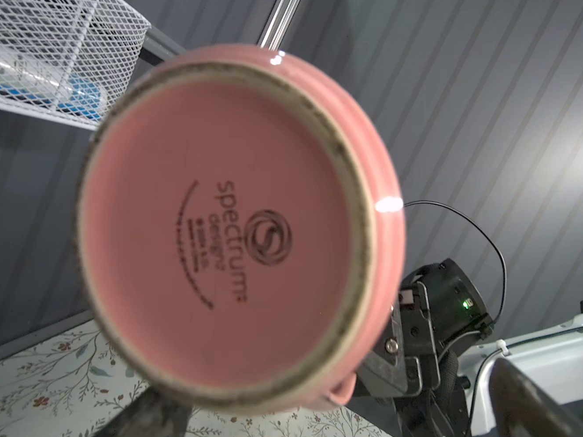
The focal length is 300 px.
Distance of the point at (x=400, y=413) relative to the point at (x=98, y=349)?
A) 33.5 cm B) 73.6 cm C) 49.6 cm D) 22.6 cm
C)

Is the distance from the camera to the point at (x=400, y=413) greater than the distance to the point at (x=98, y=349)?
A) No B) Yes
A)

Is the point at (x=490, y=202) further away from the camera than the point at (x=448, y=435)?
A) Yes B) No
A)

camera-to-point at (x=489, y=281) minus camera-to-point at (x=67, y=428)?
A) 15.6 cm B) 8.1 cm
A)

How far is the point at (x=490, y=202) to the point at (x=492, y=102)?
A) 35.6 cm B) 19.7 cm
B)

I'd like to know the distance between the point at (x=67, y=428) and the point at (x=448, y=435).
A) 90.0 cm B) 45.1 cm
B)

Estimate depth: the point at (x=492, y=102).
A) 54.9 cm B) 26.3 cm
A)

